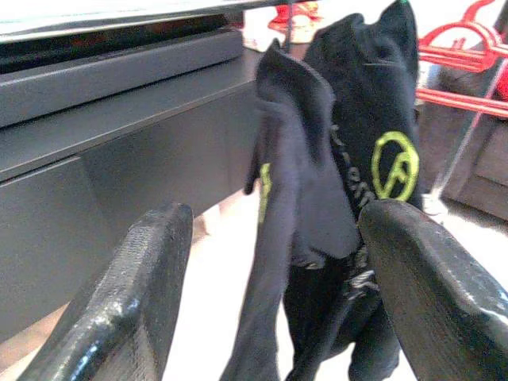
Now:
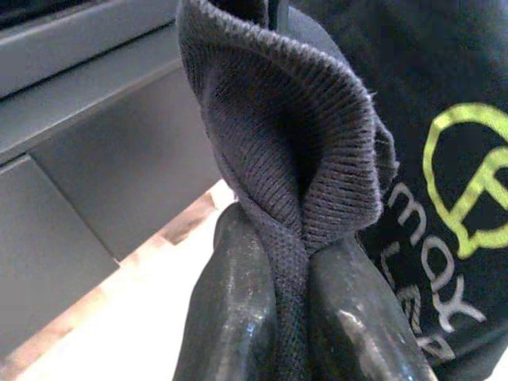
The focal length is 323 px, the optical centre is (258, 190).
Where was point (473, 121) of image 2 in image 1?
[393, 139]
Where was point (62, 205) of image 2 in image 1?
[91, 200]
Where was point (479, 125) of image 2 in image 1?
[395, 141]
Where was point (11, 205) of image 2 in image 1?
[56, 193]
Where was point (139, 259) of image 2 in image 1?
hidden
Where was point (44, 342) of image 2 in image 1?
[29, 341]
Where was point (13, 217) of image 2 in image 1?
[54, 203]
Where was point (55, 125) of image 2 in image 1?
[104, 135]
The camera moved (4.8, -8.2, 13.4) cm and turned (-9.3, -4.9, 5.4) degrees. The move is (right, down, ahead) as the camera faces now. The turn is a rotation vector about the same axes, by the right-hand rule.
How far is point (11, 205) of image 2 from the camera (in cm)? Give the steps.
Same point in image 1: (56, 193)
Lens distortion: small
With the camera's turn undone = (56, 193) rotated by (9.3, 4.9, -5.4) degrees = (90, 158)
Shift in x = 90 - 11 = 79 px
Pixels from centre = 90 - 258 = -168 px
Depth = (focal length * move right - pixels from centre * move ahead) / shift = (323 * 4.8 - (-168) * 13.4) / 79 = (1550.4 - (-2251.2)) / 79 = 3801.6 / 79 = 48.1 cm
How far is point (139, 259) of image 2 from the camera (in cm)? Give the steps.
Same point in image 1: hidden, so can't triangulate
Depth ~ 93.1 cm
